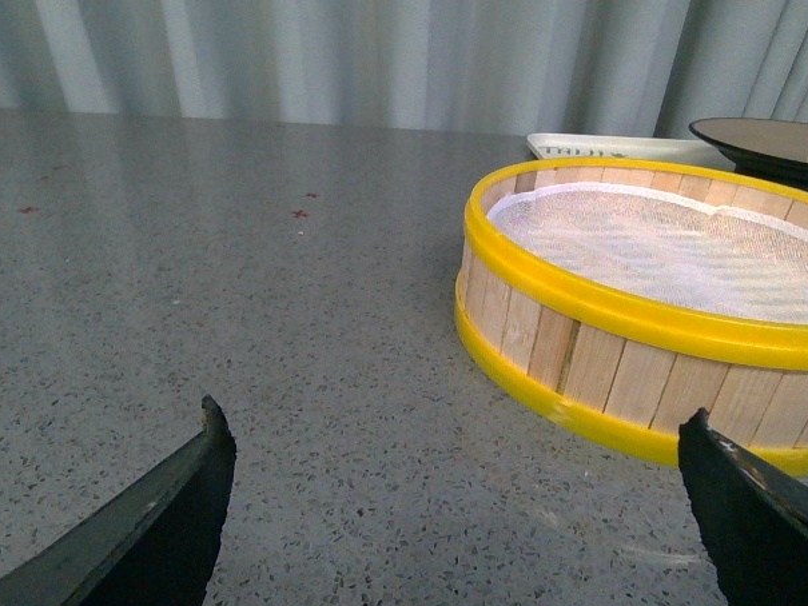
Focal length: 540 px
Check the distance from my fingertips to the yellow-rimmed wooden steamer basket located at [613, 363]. 122 mm.
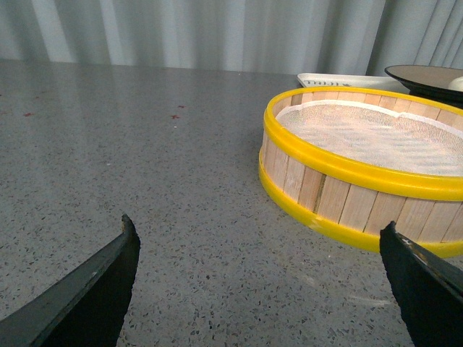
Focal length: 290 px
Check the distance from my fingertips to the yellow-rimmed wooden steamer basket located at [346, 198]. 123 mm.
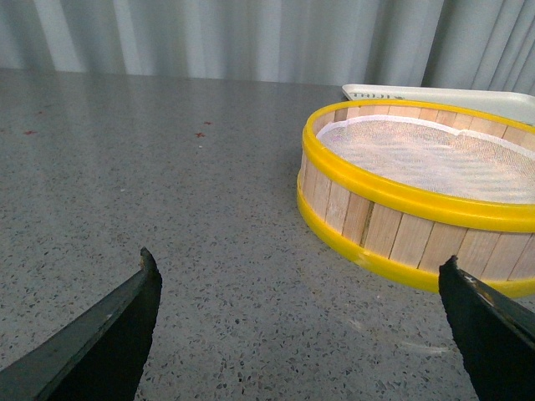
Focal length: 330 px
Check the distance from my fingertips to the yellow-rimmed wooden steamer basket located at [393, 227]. 121 mm.
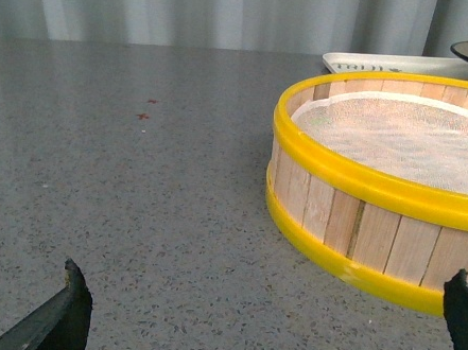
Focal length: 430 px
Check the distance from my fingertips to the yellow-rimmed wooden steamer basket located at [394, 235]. 123 mm.
